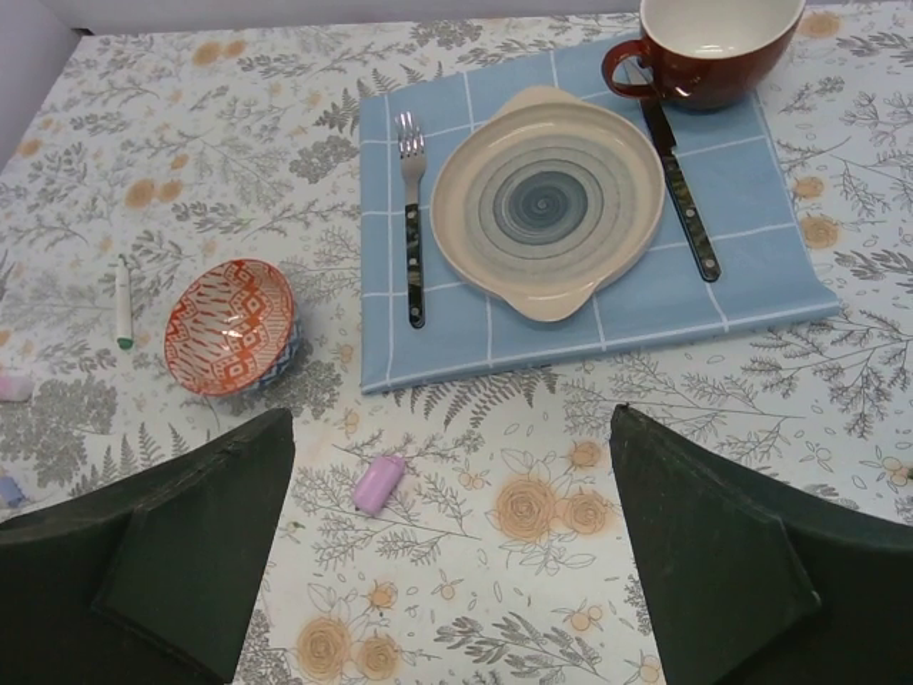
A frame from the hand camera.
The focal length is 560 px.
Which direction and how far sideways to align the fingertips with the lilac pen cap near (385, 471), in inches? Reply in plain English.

Should be 2.0 in to the left.

